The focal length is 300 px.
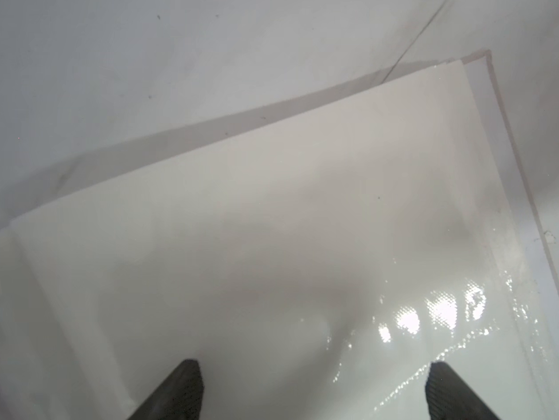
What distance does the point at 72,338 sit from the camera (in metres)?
0.116

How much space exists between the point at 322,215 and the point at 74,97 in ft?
0.328

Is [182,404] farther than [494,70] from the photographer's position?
No

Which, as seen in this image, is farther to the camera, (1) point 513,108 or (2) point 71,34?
(1) point 513,108

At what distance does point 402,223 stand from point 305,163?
0.053m

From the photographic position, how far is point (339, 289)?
130 millimetres

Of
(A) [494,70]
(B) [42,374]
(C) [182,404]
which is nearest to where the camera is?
(C) [182,404]

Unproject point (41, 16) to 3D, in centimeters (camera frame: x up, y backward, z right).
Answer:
(6.4, -11.9, -8.2)

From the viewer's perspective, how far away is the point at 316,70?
0.431ft

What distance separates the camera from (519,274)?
14.6cm

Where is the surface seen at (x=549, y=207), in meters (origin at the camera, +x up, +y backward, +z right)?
(0.002, -0.151, 0.156)

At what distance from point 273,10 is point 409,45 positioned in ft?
0.217

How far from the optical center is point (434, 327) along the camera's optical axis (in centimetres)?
13.7

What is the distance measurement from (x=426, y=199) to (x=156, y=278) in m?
0.120

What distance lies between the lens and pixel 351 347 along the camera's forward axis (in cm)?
13.1

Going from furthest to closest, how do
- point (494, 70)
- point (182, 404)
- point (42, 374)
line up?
1. point (494, 70)
2. point (42, 374)
3. point (182, 404)

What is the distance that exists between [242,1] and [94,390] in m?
0.150

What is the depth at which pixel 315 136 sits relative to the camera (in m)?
0.127

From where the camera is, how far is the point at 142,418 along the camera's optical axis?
2.98 inches

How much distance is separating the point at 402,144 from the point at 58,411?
16.3 cm

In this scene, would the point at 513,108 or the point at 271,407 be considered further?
the point at 513,108

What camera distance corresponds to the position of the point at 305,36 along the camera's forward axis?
0.131 meters

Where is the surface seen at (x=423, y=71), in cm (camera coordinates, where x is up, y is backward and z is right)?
(6.3, -13.5, 7.0)
